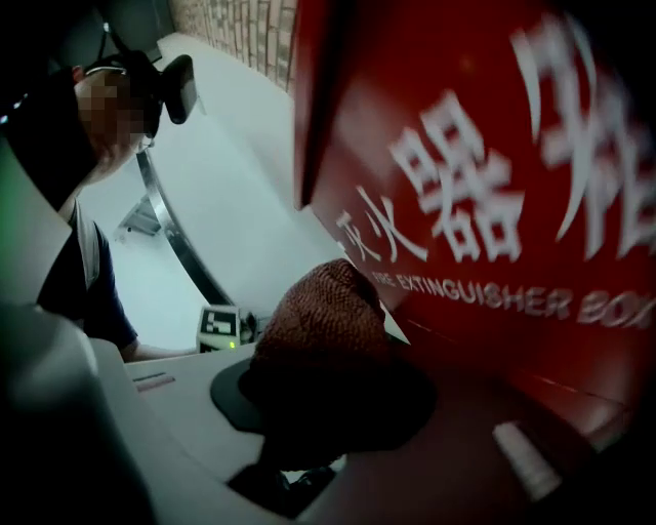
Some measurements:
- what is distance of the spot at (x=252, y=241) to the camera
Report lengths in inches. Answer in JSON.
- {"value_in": 19.4}
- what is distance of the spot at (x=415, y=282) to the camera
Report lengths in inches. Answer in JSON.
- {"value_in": 5.9}
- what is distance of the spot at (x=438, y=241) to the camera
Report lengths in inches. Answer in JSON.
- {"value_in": 3.7}
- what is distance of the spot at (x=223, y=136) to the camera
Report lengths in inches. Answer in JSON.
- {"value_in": 15.0}
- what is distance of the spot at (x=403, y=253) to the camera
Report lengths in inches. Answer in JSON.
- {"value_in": 5.4}
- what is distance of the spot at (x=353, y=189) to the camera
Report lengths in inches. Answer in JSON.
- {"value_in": 5.0}
